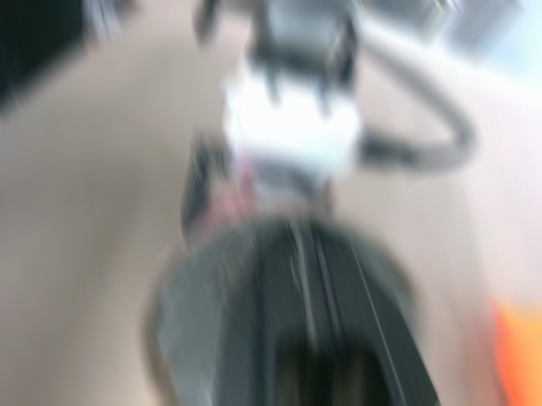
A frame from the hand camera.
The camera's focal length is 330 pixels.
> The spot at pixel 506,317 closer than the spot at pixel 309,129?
nope
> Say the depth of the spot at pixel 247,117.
4.5 inches
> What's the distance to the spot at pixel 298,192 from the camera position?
5.3 inches
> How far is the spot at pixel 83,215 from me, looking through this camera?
8.9 inches
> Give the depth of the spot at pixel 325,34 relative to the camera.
6.0 inches
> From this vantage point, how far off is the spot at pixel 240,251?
4.5 inches
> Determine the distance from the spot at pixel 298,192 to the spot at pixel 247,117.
1.5 inches
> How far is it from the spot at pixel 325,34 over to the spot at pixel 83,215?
7.6 inches
